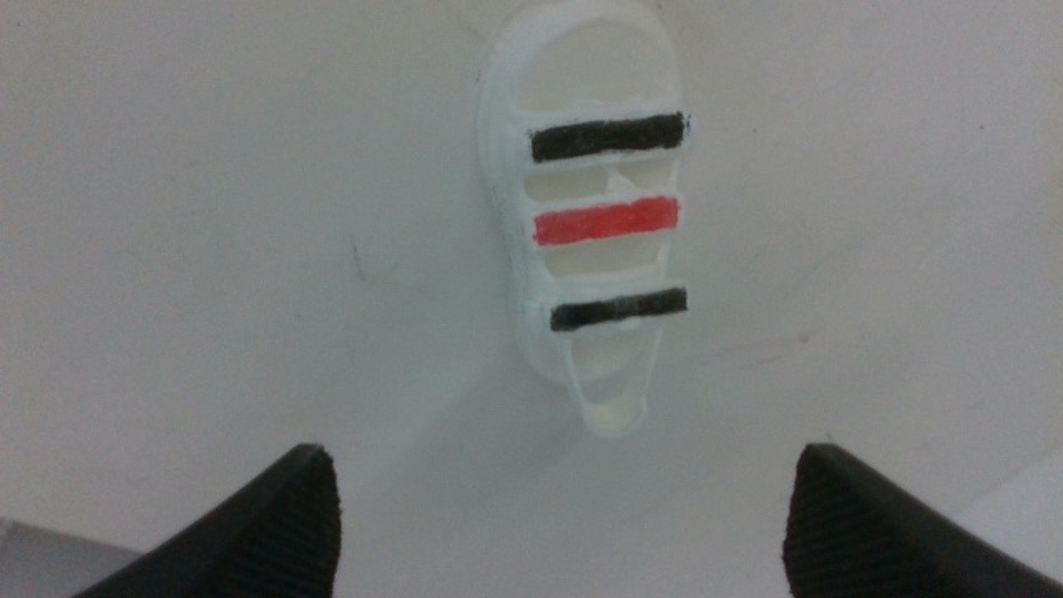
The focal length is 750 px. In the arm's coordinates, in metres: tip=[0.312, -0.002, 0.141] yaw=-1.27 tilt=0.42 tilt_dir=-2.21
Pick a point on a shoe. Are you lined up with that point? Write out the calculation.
Shoe: at (585, 210)
Where the gripper would land: (446, 140)
Gap right in the image ≈ 0.029 m
Gap up in the image ≈ -0.004 m
Image right, in the arm's axes = (cos(yaw), sin(yaw)) = (cos(-1.27), sin(-1.27)) = (0.296, -0.955)
Image up, in the arm's axes = (-sin(yaw), cos(yaw)) = (0.955, 0.296)
Move = gap right × image right + gap up × image up = 0.029 × (0.296, -0.955) + (-0.004) × (0.955, 0.296) = (0.005, -0.029) m
Goal = tip + move = (0.312, -0.002) + (0.005, -0.029) = (0.317, -0.031) m
Length of the move = √(0.005² + (-0.029)²) = 0.029 m
Lined up (within 0.02 m)? 0.029 ≥ 0.02, so no
